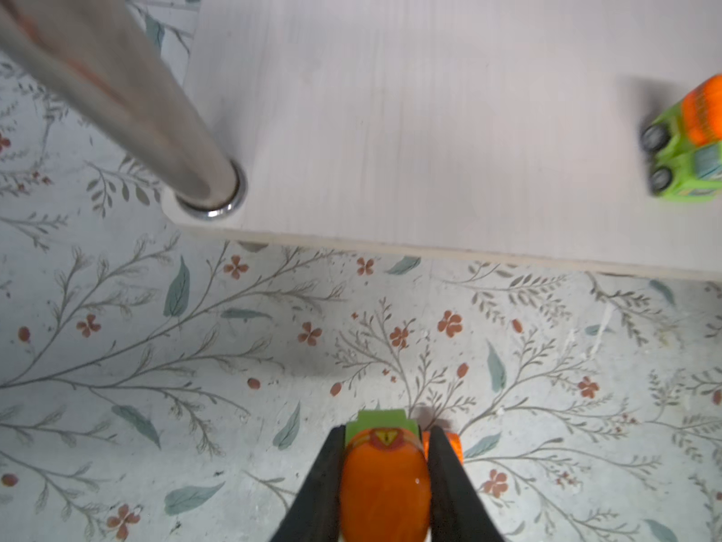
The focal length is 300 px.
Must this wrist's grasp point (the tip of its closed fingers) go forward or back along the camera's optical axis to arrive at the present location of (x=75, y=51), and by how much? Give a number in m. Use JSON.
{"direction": "back", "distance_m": 0.018}

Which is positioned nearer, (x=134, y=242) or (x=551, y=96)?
(x=551, y=96)

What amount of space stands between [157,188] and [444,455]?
0.225m

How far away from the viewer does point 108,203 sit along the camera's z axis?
0.208 meters

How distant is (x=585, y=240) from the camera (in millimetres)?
147

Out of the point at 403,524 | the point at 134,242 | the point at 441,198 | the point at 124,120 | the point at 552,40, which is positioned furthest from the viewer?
the point at 134,242

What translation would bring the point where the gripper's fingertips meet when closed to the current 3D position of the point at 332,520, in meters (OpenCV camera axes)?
(-0.014, 0.004, -0.022)

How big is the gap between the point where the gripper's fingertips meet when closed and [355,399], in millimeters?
101

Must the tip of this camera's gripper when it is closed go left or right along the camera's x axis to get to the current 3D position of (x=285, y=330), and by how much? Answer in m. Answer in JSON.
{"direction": "left", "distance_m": 0.054}

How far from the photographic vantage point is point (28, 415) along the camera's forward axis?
0.185 metres

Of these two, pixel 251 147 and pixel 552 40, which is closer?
pixel 251 147

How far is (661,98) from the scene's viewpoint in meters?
0.166

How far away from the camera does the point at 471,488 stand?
0.068 m

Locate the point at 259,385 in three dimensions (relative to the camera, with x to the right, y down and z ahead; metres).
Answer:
(-0.061, 0.065, 0.191)

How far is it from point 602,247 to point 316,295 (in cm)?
16.5

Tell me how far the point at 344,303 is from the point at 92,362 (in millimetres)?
149

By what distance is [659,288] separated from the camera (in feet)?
0.697

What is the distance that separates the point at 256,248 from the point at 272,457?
120 millimetres

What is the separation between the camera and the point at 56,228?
0.670 ft

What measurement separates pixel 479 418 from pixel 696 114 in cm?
18.9

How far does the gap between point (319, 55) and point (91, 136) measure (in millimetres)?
167

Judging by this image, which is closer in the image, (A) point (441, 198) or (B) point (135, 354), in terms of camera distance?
(A) point (441, 198)

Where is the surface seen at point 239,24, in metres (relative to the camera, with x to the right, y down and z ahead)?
(-0.061, -0.118, 0.162)

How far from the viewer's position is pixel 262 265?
0.671ft

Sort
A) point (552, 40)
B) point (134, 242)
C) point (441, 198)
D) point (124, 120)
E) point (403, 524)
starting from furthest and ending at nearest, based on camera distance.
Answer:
1. point (134, 242)
2. point (552, 40)
3. point (441, 198)
4. point (124, 120)
5. point (403, 524)

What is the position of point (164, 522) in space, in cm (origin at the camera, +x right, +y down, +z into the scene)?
(-10.7, 12.9, 17.7)

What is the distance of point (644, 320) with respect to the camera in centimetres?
20.7
